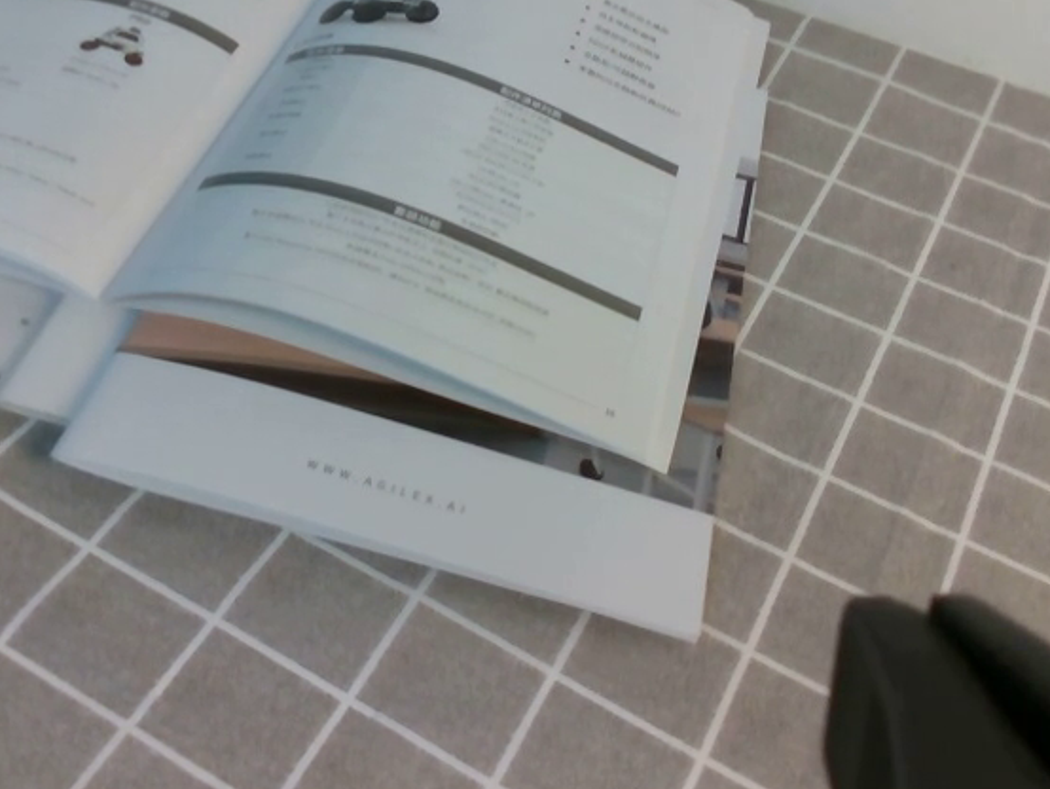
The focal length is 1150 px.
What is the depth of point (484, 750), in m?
0.337
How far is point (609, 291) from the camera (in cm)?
43.3
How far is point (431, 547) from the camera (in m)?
0.365
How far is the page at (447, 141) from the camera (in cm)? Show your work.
Actual size ~ 20.0 cm
Edges: (264, 85), (721, 226)
Size in the image = sqrt((721 - 264)**2 + (226 - 85)**2) = 478 px
Distance = focal length * actual size / size in the image = 1150 * 20.0 / 478 = 48.1 cm
